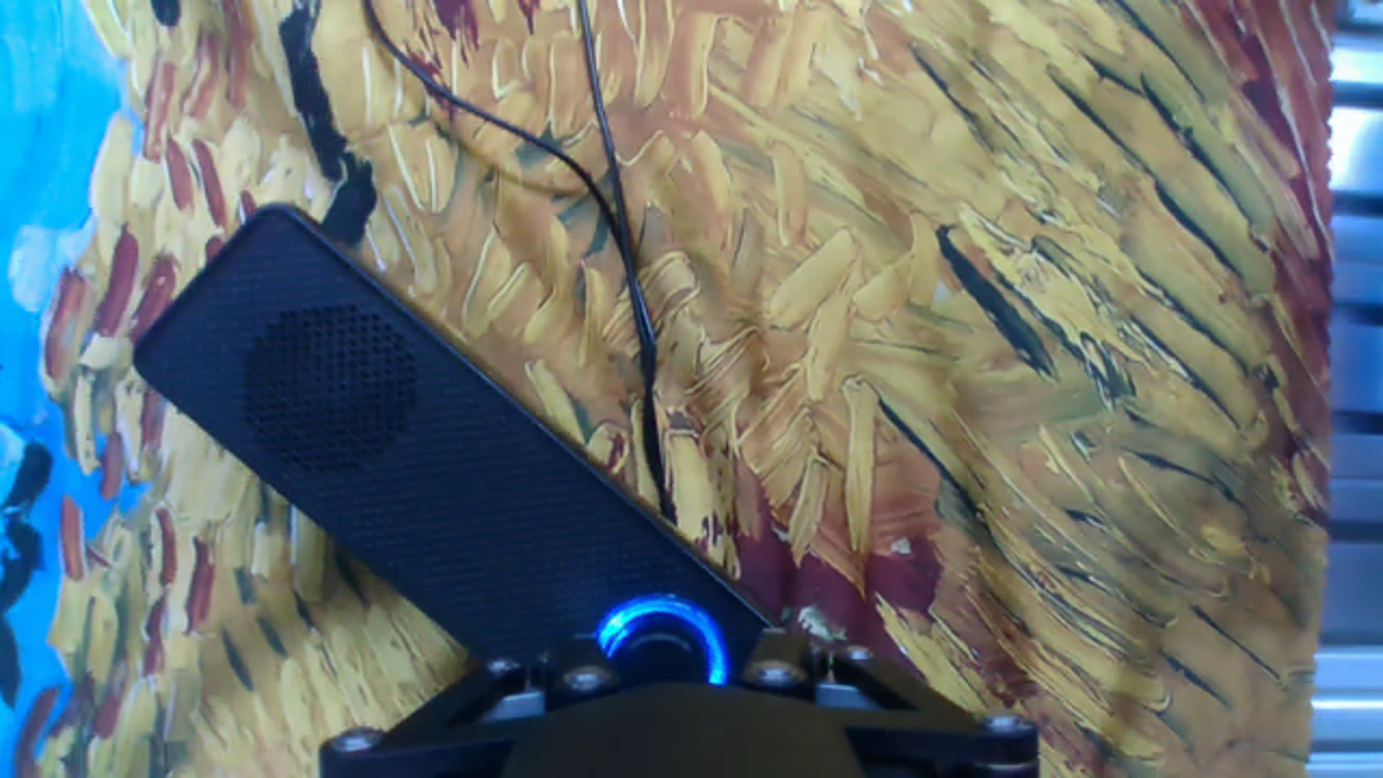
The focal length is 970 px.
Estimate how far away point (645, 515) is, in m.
0.267
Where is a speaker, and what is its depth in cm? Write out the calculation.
Location: (290, 355)
Opposite edges: (378, 572), (519, 406)
Size in pixels = √((519 - 378)² + (572 - 406)²) = 218 px
True size ≈ 5.8 cm
Distance = focal length · true size / size in pixels = 970 · 5.8 / 218 = 25.8 cm
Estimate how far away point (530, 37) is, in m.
0.319
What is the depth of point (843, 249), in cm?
33.1
